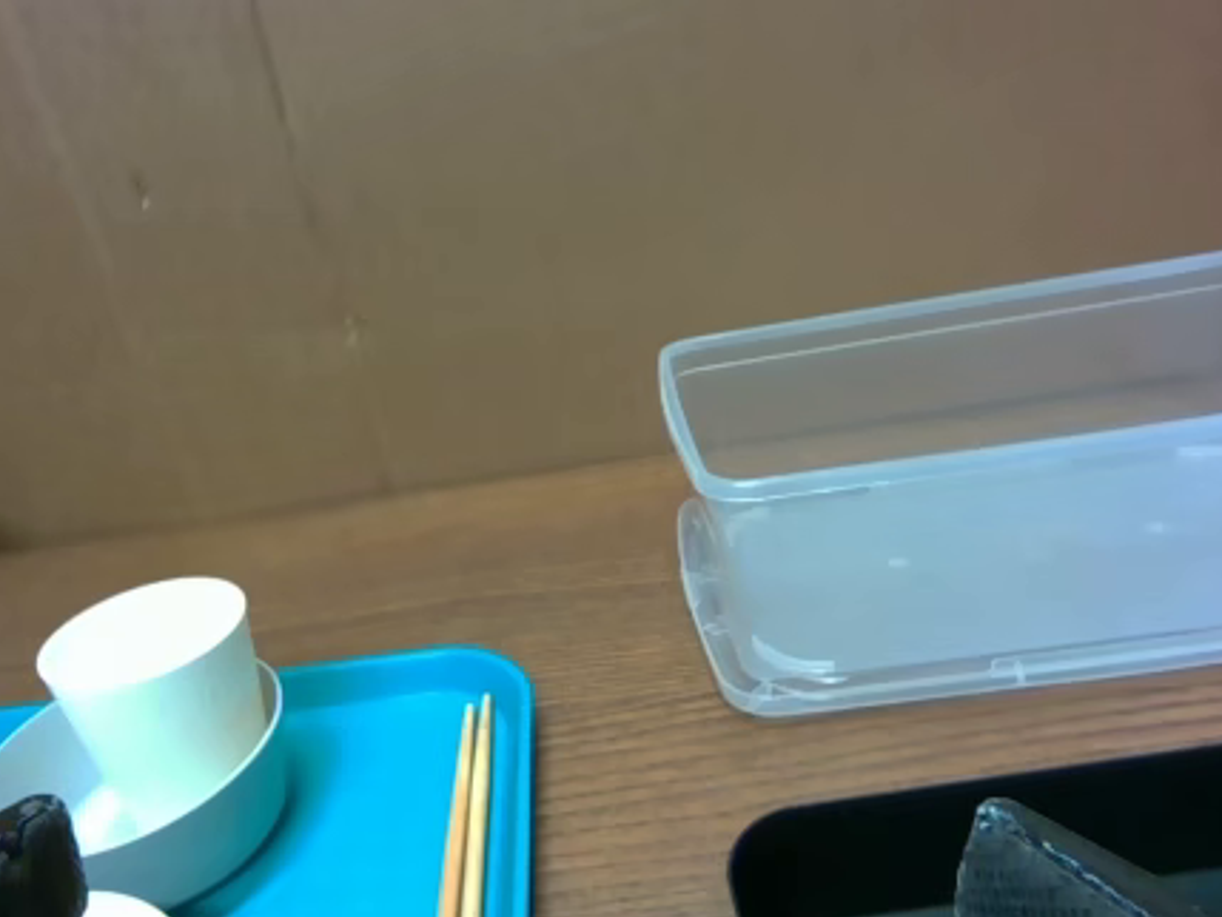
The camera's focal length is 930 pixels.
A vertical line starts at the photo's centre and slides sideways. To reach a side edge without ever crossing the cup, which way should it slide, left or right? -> right
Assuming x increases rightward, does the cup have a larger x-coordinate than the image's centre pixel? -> no
